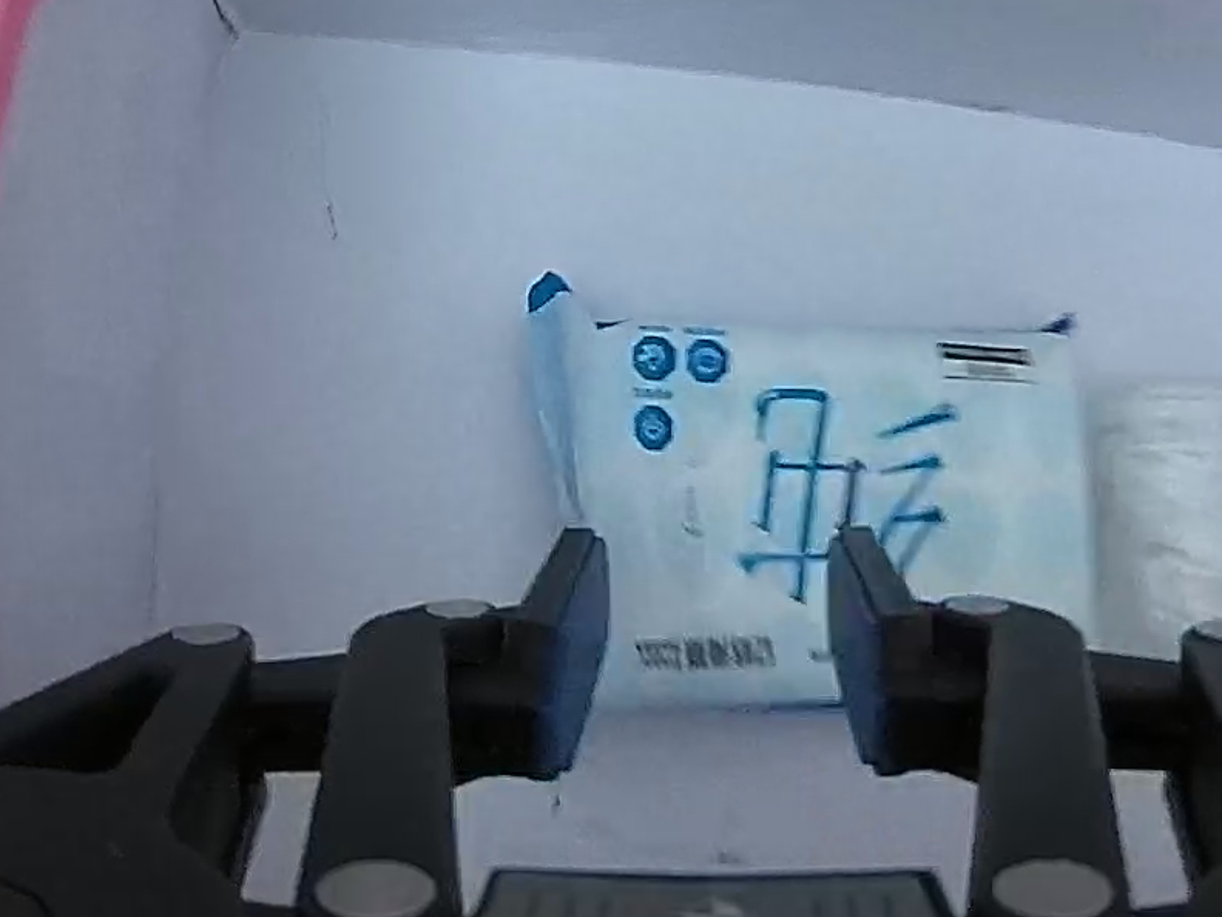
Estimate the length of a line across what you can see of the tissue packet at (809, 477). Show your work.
Real size ≈ 7.0 cm
Edges: (807, 330), (814, 707)
Apparent size = sqrt((814 - 807)^2 + (707 - 330)^2) = 377 px
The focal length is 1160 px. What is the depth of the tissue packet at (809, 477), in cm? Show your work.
Depth = focal length * real size / apparent size = 1160 * 7.0 / 377 = 21.5 cm
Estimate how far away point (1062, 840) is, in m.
0.07
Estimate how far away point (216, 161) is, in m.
0.22
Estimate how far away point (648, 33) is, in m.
0.24
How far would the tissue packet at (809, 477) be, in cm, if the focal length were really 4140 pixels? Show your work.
Depth = focal length * real size / apparent size = 4140 * 7.0 / 377 = 76.9 cm
